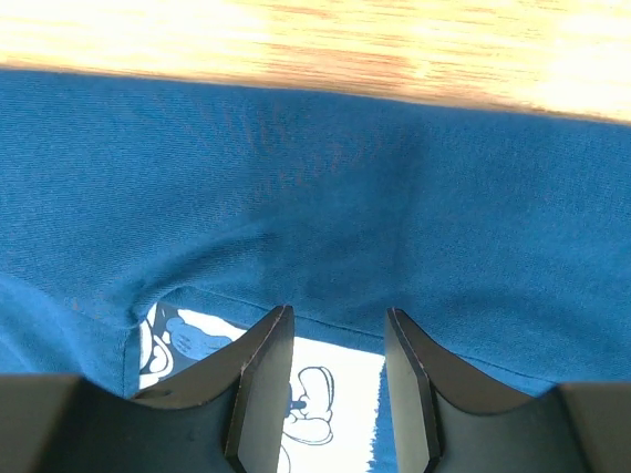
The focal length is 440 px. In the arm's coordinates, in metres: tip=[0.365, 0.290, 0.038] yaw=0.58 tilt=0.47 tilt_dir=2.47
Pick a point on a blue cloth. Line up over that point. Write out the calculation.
Blue cloth: at (534, 238)
Where the gripper would land: (344, 294)
Error right in the picture: about 0.064 m
Error up in the picture: about 0.026 m
Picture right, in the arm's axes = (cos(yaw), sin(yaw)) = (cos(0.58), sin(0.58)) = (0.836, 0.548)
Picture up, in the arm's axes = (-sin(yaw), cos(yaw)) = (-0.548, 0.836)
Move = error right * picture right + error up * picture up = 0.064 * (0.836, 0.548) + 0.026 * (-0.548, 0.836) = (0.039, 0.057) m
New position = tip + move = (0.365, 0.290) + (0.039, 0.057) = (0.404, 0.347) m
Length of the move = sqrt(0.039^2 + 0.057^2) = 0.069 m
Lined up before moving (within 0.02 m)? 0.069 >= 0.02, so no
